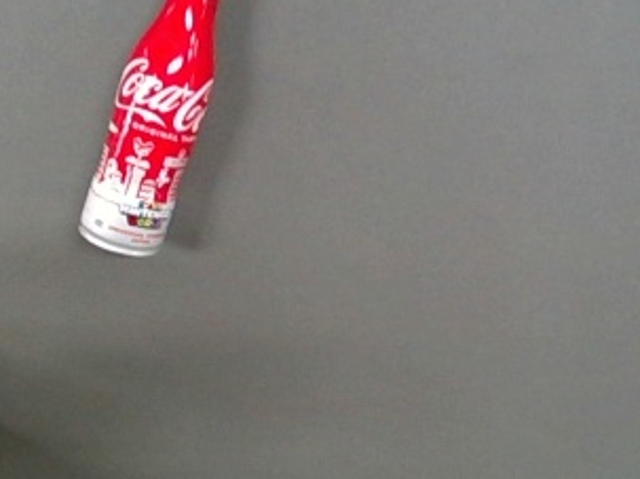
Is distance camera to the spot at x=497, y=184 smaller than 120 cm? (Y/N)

Y

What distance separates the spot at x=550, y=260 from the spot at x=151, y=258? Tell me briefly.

approx 26.5 cm

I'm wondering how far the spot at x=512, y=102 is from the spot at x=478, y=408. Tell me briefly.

Looks like 21.2 cm.

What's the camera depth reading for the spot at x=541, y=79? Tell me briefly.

It's roughly 50.8 cm from the lens.

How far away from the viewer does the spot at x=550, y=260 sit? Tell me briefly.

Somewhere near 53.9 cm.

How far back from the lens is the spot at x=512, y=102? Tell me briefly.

Approximately 51.3 cm.

